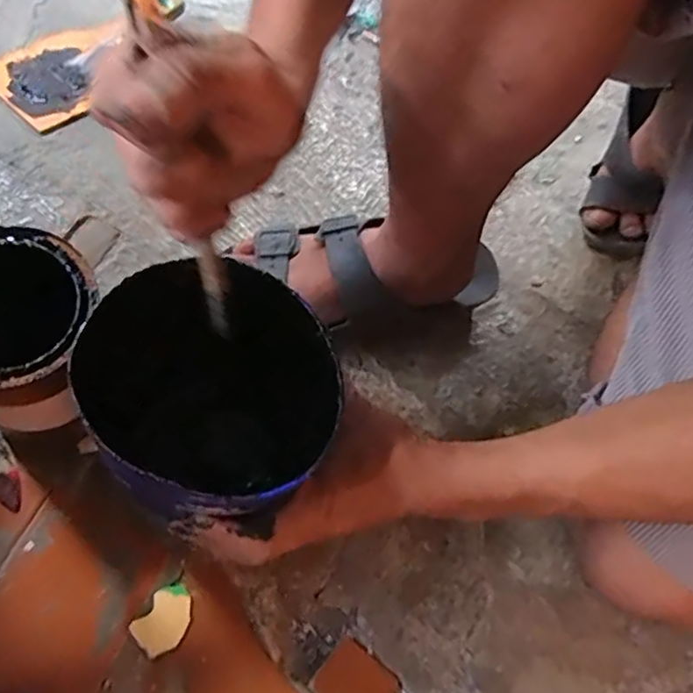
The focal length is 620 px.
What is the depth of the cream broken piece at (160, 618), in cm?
43.7
